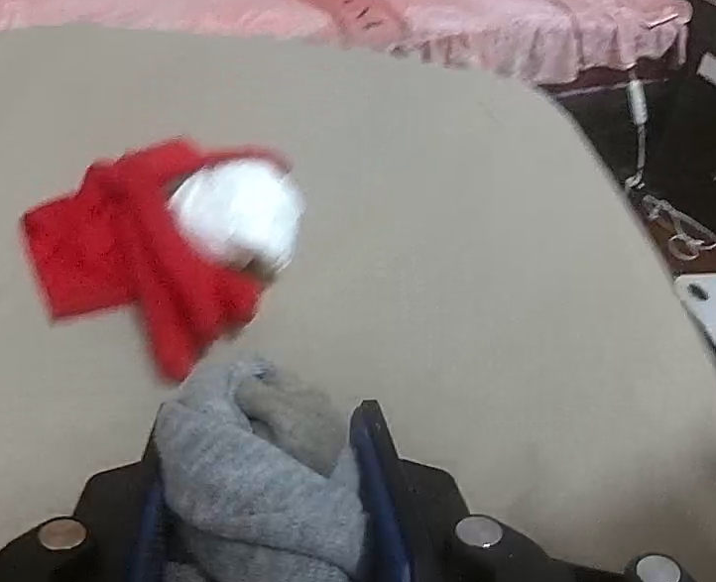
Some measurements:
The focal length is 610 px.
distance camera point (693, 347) 0.287 m
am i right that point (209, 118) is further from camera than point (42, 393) yes
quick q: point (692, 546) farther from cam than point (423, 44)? no
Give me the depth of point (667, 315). 0.303 m
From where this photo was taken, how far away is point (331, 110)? 0.388 m
